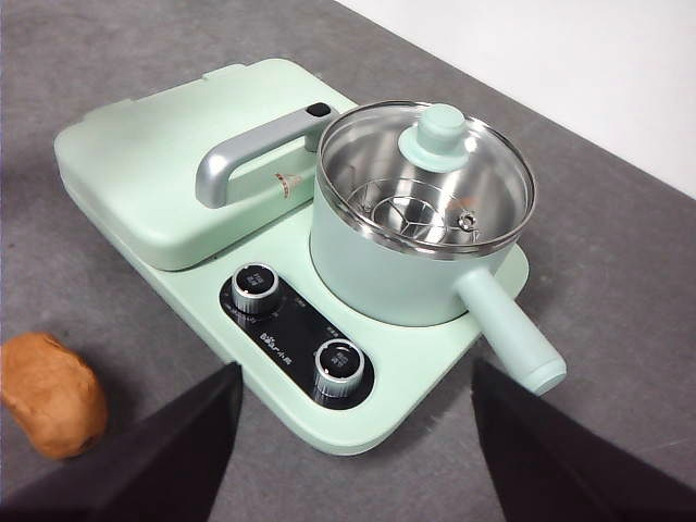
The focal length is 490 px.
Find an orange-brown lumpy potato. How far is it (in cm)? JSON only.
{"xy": [54, 399], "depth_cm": 30.4}
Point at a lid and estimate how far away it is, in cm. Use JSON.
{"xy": [431, 184], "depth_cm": 38.2}
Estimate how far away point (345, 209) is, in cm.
31.1
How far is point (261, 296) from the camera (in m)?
0.340
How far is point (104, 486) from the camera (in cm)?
7.2
